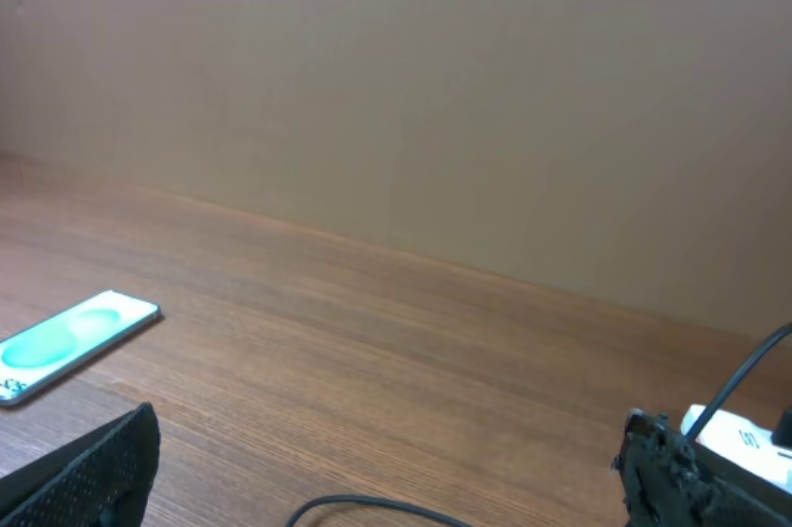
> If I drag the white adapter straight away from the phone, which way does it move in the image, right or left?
right
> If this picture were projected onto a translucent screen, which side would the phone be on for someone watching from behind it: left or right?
right
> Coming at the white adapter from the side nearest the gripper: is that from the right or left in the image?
left
